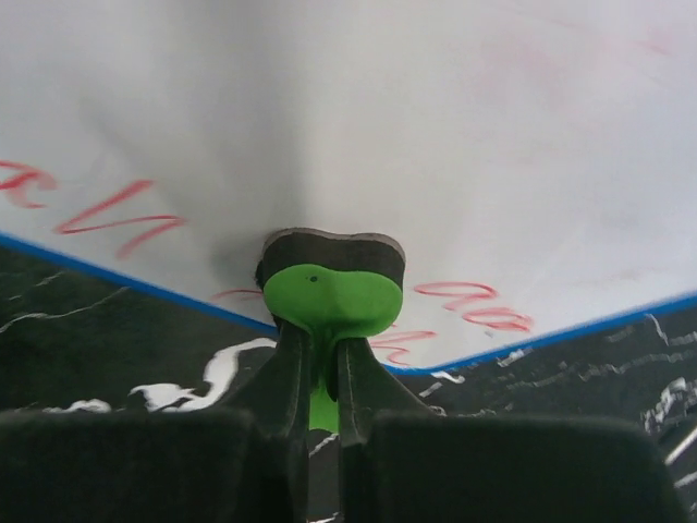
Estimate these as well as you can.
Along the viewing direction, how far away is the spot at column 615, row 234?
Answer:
about 13.1 centimetres
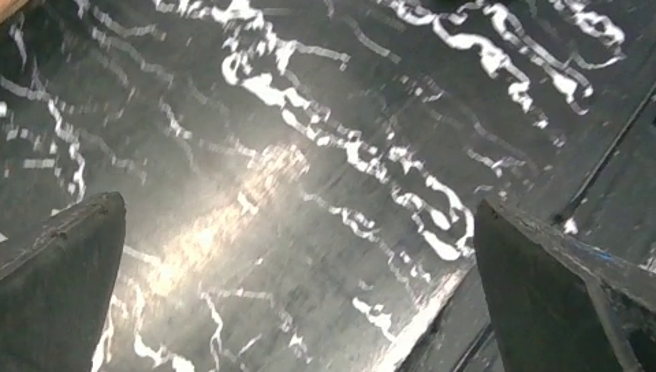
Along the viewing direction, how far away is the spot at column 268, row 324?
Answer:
about 34.7 centimetres
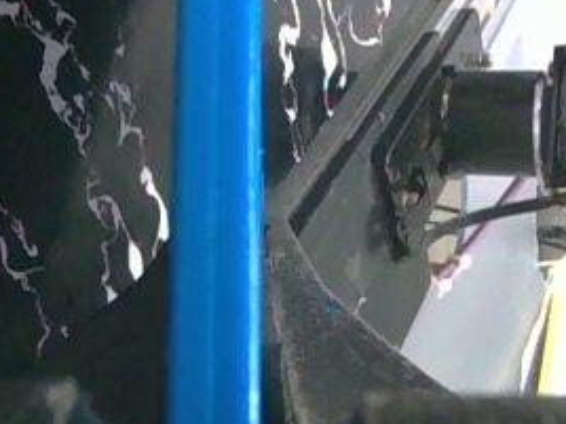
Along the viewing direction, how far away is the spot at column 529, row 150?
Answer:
about 51.0 centimetres
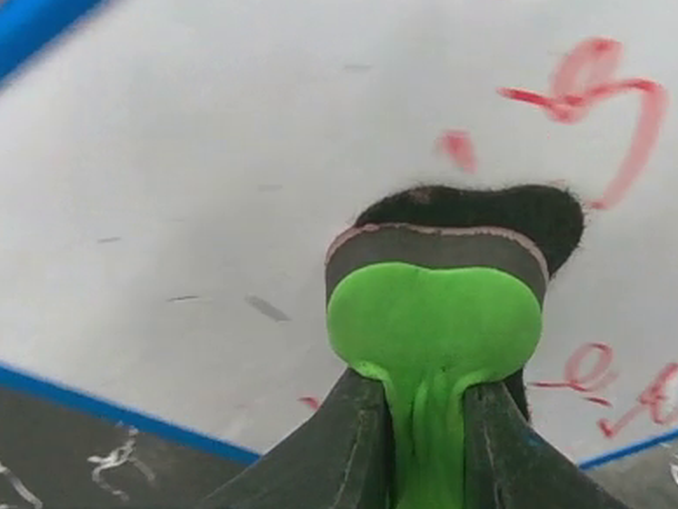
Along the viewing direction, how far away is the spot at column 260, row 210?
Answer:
about 12.6 centimetres
